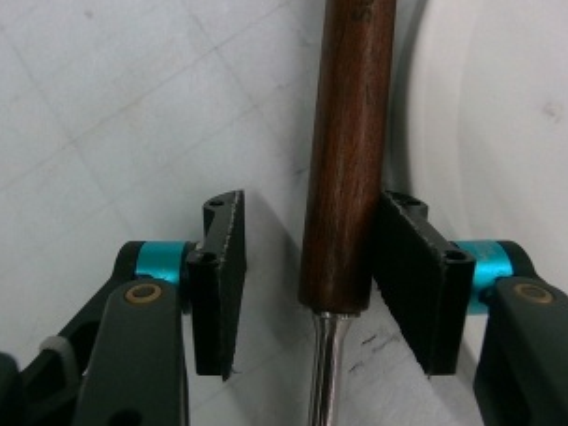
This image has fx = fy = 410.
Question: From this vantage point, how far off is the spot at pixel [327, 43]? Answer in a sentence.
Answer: The image puts the spot at pixel [327, 43] at a depth of 99 mm.

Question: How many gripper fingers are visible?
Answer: There are two gripper fingers.

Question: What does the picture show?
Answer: A black gripper with teal accents is open around the brown wooden handle of a metal-shafted tool, with a round white object at the right.

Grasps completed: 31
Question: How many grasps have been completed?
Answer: 31 grasps have been completed.

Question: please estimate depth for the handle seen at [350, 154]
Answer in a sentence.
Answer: The depth of the handle seen at [350, 154] is 91 mm.

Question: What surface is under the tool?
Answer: A whitish surface with faint lines

